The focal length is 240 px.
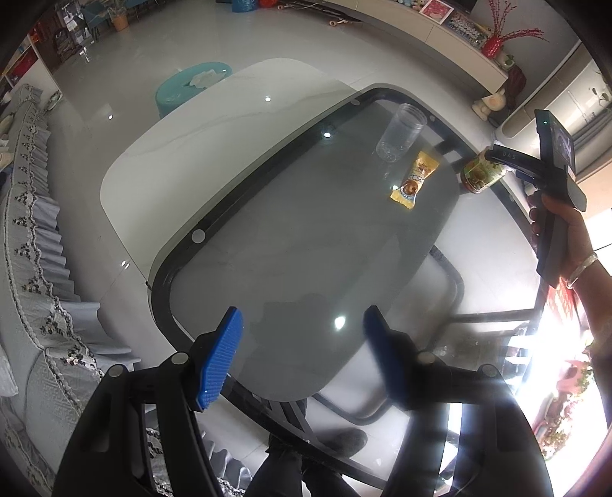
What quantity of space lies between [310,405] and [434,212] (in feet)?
2.174

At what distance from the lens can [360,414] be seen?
0.656 m

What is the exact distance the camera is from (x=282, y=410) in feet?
1.016

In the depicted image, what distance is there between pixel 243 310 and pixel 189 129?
0.372 m

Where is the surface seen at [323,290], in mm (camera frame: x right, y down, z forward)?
(30, 51, 337)

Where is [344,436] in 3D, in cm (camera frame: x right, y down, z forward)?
(14.4, 62.1, 61.6)

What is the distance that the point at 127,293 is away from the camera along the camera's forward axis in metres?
0.679

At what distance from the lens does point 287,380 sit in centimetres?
30.2

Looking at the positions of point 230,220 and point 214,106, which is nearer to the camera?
point 230,220

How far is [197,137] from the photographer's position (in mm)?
384

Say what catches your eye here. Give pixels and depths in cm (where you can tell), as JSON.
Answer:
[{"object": "covered sofa", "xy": [34, 268]}, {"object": "clear plastic cup", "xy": [402, 134]}, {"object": "yellow snack wrapper", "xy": [415, 178], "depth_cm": 32.5}, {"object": "teal stool", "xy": [191, 92], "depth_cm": 57.7}]

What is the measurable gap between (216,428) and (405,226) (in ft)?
2.655

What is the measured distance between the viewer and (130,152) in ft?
1.197

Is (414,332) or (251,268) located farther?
(414,332)

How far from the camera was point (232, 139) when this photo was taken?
1.273ft

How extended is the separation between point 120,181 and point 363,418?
3.150 ft

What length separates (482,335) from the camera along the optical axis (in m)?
0.676

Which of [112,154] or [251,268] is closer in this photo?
[251,268]
